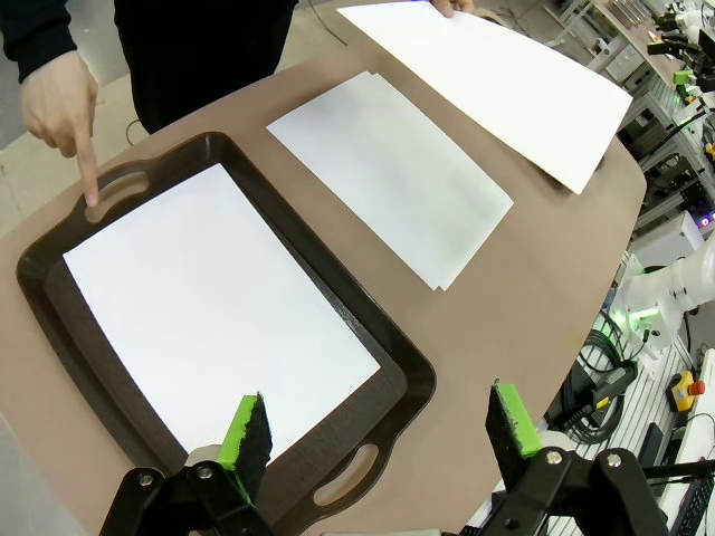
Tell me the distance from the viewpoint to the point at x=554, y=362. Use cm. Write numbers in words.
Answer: fifty-three centimetres
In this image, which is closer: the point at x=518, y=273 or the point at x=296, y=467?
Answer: the point at x=296, y=467
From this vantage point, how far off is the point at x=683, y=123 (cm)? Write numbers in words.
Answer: one hundred forty-five centimetres
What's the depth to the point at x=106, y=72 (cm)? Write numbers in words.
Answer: one hundred forty centimetres
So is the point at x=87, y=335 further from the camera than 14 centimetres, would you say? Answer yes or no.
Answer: yes
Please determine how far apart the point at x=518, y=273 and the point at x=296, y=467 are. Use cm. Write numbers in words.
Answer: forty centimetres
